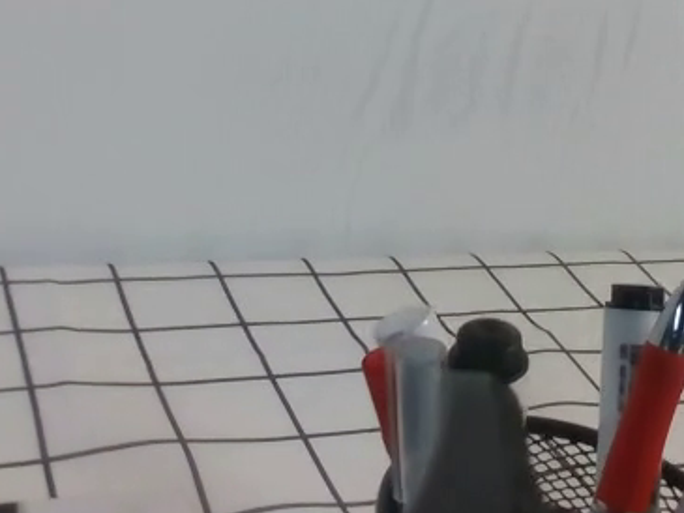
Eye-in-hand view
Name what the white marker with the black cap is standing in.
A dark mesh holder
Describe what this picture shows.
A close view of pens and markers in a dark mesh holder, with a white grid-patterned surface and a pale wall behind them.
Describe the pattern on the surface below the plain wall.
It is white with a grid of thin dark lines.
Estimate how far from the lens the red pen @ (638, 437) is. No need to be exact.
11in
